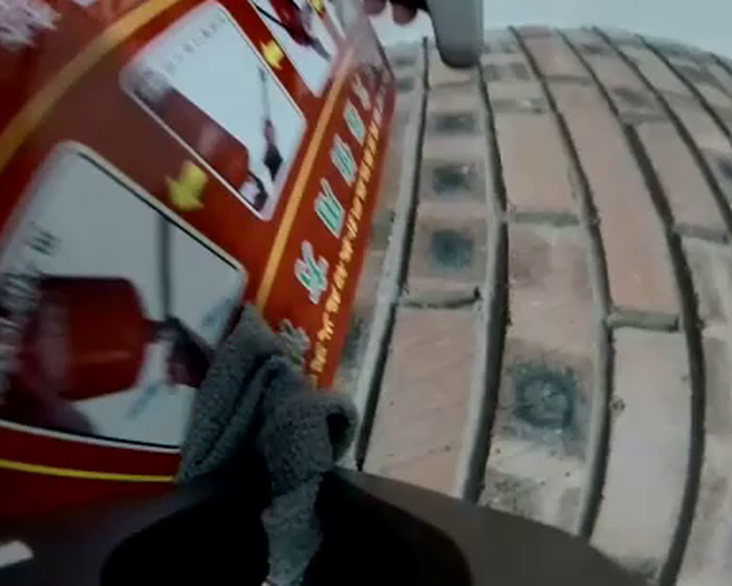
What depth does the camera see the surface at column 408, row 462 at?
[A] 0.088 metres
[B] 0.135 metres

[B] 0.135 metres

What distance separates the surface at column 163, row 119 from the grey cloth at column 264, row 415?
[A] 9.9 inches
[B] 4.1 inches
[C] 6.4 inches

[B] 4.1 inches

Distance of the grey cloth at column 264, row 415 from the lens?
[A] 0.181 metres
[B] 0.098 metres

[B] 0.098 metres

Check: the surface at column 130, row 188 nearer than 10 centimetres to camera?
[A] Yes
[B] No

[A] Yes

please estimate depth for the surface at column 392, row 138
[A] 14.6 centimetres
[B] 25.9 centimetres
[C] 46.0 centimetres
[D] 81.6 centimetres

[B] 25.9 centimetres

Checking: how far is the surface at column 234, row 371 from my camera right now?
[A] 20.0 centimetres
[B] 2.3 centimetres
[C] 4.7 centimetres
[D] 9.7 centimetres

[D] 9.7 centimetres

